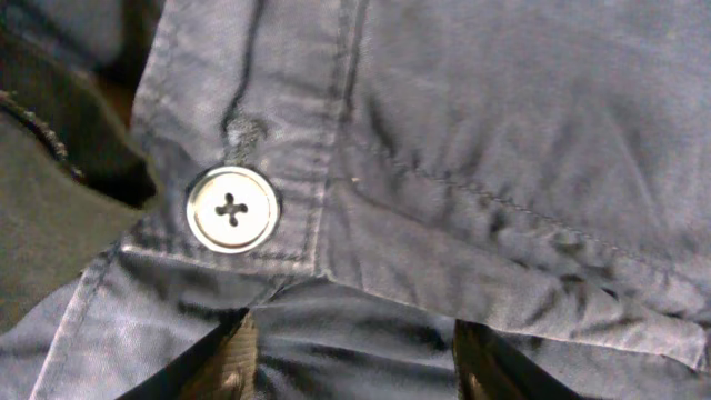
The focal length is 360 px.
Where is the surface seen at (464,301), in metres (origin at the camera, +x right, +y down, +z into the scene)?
(0.032, 0.030, 0.106)

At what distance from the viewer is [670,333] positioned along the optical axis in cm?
13.1

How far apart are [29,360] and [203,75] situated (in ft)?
0.273

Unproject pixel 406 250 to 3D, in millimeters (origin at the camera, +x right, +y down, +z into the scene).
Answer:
(14, 14, 100)

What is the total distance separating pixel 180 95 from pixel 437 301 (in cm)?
8.5

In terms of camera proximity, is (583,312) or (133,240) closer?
(133,240)

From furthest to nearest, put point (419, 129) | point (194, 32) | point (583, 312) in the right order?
point (583, 312) > point (419, 129) > point (194, 32)

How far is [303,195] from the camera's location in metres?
0.090

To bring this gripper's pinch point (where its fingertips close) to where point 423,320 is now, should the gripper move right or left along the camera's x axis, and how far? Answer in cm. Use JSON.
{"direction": "right", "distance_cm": 2.1}

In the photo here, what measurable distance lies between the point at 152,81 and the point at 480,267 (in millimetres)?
97

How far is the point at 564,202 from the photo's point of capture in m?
0.112

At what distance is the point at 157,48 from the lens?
0.076m

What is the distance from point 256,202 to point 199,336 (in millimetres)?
40

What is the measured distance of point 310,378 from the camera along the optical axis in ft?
0.352

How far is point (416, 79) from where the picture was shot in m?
0.094

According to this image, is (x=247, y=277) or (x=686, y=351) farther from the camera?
(x=686, y=351)

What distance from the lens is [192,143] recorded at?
82 mm

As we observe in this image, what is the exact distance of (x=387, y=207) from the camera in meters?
0.099

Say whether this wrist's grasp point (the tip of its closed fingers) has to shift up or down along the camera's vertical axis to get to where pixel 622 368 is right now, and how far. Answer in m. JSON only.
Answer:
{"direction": "down", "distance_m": 0.029}

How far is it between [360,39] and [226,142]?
0.040 meters

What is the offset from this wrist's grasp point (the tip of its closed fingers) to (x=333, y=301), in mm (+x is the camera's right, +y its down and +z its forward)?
(-5, -5, 7)

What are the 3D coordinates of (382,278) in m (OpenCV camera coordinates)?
(0.007, 0.021, 0.098)

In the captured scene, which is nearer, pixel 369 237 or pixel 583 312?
pixel 369 237

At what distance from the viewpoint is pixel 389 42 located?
8.9 cm

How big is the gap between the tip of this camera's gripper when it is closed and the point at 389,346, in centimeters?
1.9

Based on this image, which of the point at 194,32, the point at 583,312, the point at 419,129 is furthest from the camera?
the point at 583,312

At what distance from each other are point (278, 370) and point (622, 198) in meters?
0.121
